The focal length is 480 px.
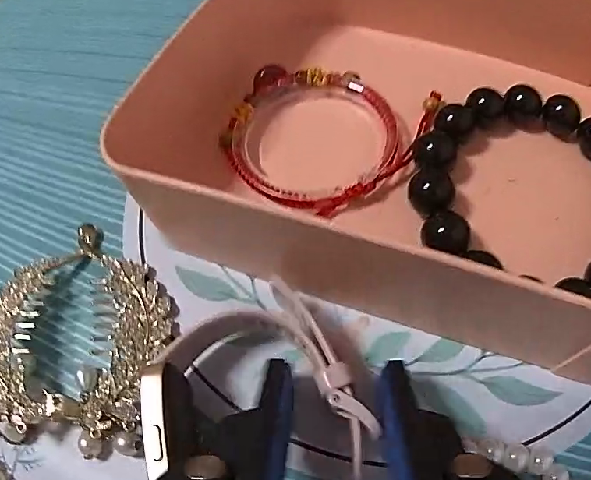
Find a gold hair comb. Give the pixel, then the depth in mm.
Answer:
[79,341], 146 mm

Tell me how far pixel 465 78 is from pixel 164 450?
0.560ft

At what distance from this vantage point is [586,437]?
11.2cm

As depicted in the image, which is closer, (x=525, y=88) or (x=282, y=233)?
(x=282, y=233)

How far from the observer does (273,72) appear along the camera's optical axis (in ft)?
0.574

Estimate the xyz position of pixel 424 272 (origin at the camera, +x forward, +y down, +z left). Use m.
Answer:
(0.101, 0.007, -0.028)

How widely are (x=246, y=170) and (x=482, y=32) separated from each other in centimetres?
11.2

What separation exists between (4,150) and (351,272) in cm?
18.2

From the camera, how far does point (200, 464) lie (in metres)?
0.077

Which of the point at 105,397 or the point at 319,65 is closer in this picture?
the point at 105,397

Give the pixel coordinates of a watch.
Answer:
(157, 419)

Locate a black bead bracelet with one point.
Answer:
(531, 193)

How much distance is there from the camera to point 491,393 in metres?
0.123

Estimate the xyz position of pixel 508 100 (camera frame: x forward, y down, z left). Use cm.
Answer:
(15.7, -5.2, -7.7)

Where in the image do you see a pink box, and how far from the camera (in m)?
[391,287], 0.115 m

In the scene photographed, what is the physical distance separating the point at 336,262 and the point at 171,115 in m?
0.076

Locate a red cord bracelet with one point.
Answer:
(320,146)

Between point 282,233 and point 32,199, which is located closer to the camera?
point 282,233

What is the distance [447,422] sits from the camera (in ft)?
0.295

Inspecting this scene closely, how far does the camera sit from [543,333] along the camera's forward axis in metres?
0.103

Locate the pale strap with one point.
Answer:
[340, 396]

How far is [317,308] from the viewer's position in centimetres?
14.2

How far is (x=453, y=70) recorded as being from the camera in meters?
0.181
